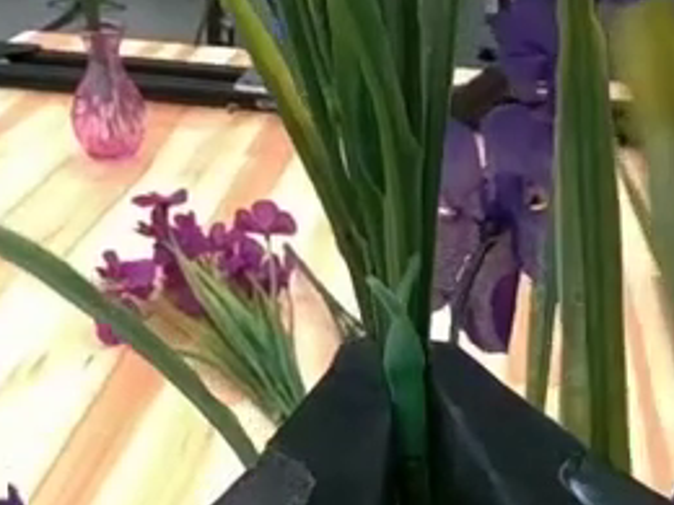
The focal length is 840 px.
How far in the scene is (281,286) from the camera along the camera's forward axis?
515 mm

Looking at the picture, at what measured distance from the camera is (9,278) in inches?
21.42

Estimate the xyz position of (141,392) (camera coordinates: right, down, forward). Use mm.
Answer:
(-106, 76, 453)

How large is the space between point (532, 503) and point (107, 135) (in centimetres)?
66.4

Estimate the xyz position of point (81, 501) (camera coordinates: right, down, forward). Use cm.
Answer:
(-11.8, 11.5, 38.7)

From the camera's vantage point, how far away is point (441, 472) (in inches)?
3.35

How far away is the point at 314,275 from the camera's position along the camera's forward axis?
21.73 inches

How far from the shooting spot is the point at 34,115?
786 millimetres

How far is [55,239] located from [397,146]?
531mm

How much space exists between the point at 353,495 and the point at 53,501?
35.8 cm

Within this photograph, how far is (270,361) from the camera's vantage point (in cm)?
46.2

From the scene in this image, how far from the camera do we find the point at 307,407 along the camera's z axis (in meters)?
0.085

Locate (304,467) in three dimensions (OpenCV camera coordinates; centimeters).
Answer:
(-0.3, 1.8, 7.1)

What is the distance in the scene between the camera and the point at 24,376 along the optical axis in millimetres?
459

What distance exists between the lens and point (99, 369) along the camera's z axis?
0.469m
